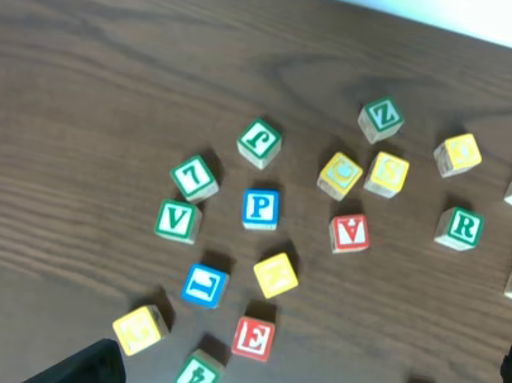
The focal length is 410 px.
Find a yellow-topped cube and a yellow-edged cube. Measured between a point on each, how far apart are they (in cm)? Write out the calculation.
Yellow-topped cube: pixel (274, 273), depth ≈ 35.1 cm
Yellow-edged cube: pixel (390, 167), depth ≈ 37.6 cm
Offset across the image ≈ 13.9 cm
Depth offset = 37.6 − 35.1 = 2.5 cm
Straight-line distance = √(offset across the image² + depth offset²) = √(13.9² + 2.5²) = 14.1 cm
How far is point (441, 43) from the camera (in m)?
0.438
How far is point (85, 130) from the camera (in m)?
0.390
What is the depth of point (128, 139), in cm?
39.2
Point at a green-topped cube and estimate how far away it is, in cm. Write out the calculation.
Pixel: (261, 138)
Edge pixels: (247, 158), (272, 128)
Size in the image = √((272 − 247)² + (158 − 128)²) = 39 px
Physical size ≈ 3.6 cm
Distance from the camera = focal length × physical size ÷ size in the image = 410 × 3.6 ÷ 39 = 37.8 cm
